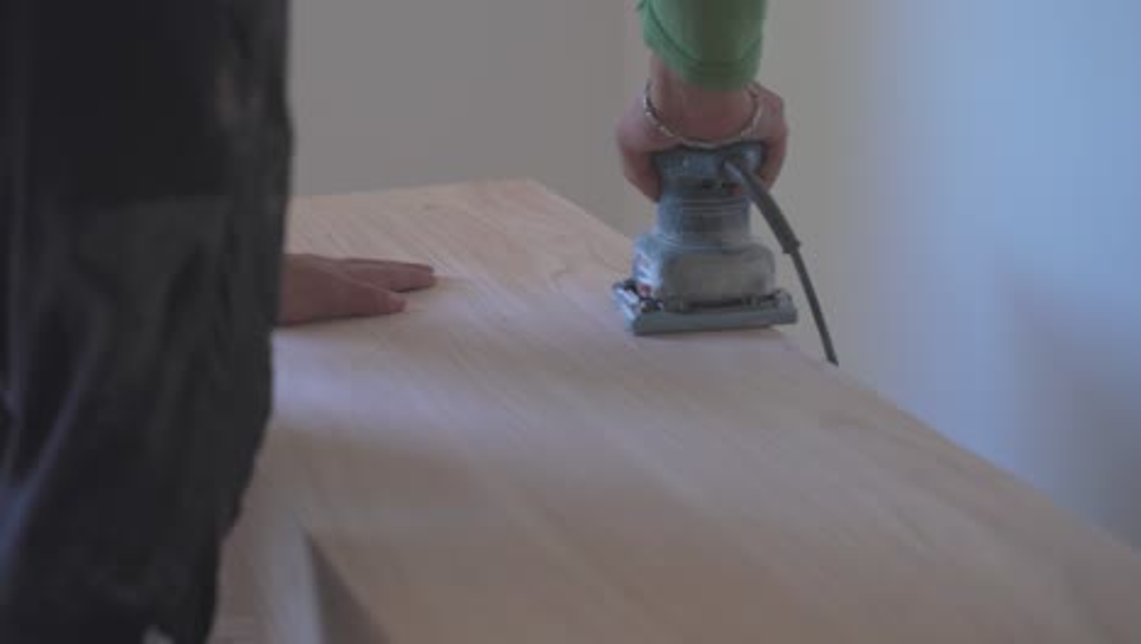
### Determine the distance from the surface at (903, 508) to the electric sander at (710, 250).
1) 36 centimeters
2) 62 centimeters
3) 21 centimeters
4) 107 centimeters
1

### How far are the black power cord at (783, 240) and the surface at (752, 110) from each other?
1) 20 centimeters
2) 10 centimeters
2

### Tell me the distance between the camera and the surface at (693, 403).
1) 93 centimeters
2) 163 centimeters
2

